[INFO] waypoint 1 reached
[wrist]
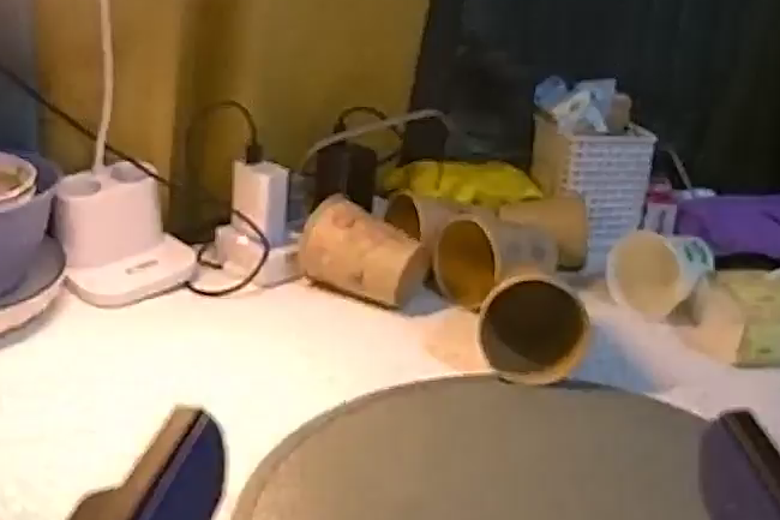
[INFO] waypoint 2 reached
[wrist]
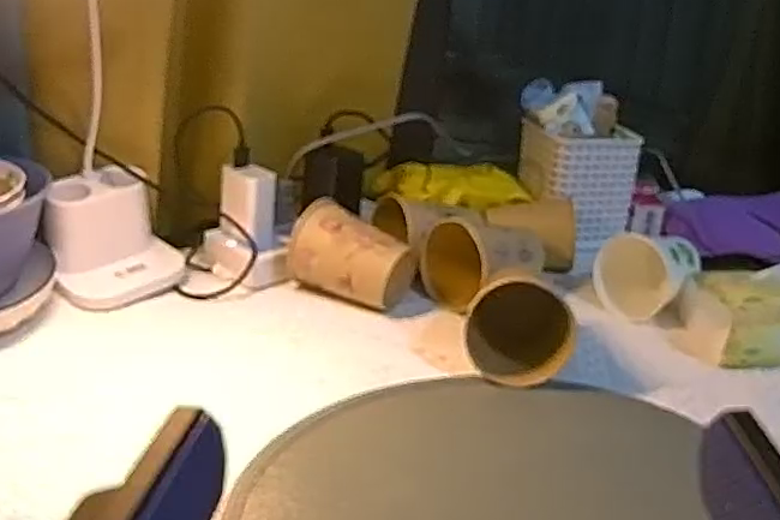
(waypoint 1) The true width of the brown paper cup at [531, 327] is 7.4cm.
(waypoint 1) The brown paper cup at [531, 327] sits 48.2cm from the camera.
